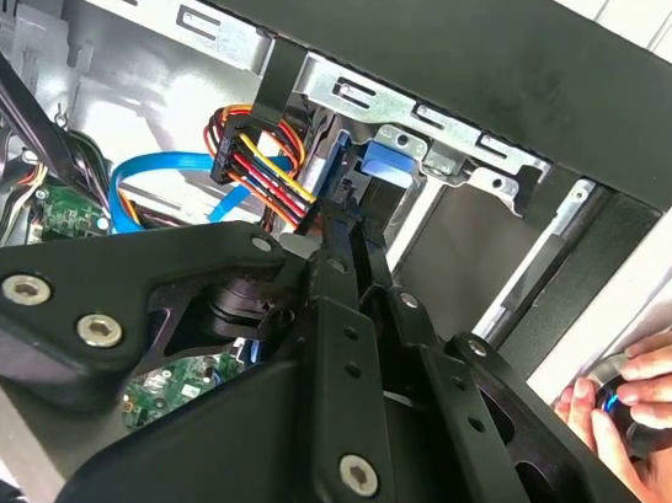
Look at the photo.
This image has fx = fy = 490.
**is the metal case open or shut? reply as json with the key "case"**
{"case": "open"}

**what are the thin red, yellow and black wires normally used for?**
carrying electrical power

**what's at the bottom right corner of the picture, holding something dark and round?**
a person's hands

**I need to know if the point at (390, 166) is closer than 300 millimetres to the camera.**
yes

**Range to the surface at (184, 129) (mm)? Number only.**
312

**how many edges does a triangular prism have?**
nine

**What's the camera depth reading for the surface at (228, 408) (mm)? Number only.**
70

